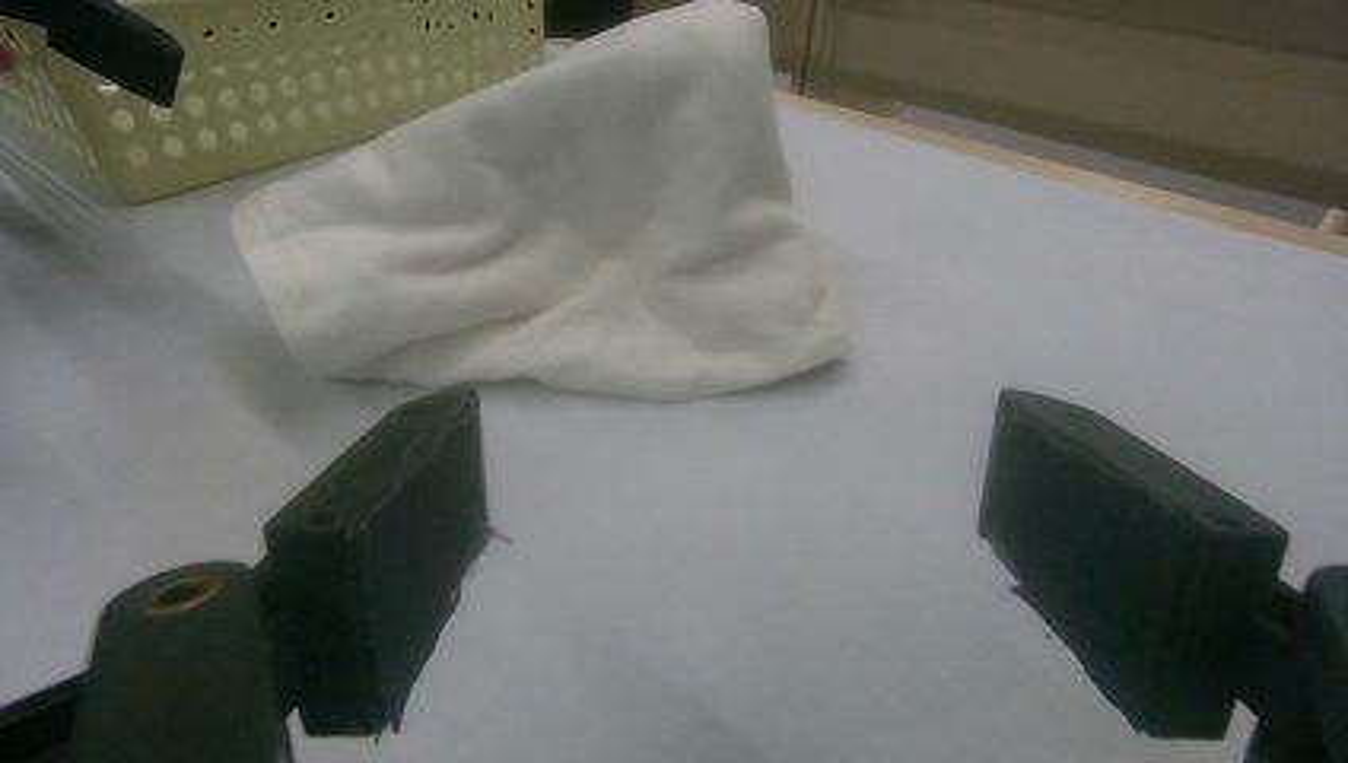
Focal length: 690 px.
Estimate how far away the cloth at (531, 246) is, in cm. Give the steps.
True size ≈ 16.2 cm
Edge pixels: (272, 315), (788, 178)
Size in the image = sqrt((788 - 272)^2 + (315 - 178)^2) = 534 px
Depth = focal length * true size / size in the image = 690 * 16.2 / 534 = 20.9 cm
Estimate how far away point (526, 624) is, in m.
0.158
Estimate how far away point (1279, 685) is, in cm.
6.2
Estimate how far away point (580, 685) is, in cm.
14.4
